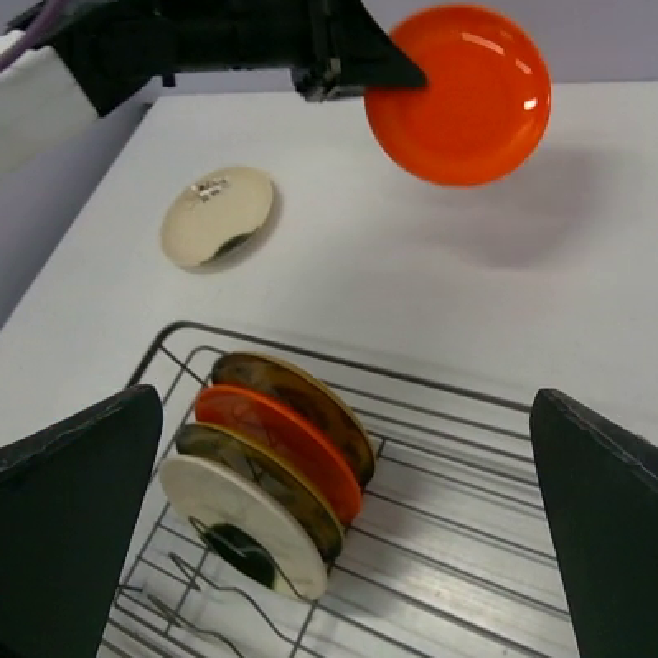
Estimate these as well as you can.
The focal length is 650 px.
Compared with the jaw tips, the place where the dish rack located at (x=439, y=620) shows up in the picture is lower.
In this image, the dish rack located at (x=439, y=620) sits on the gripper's right.
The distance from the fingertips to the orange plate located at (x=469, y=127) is 41.5 centimetres.
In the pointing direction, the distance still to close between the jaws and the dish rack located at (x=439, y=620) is 5.1 centimetres.
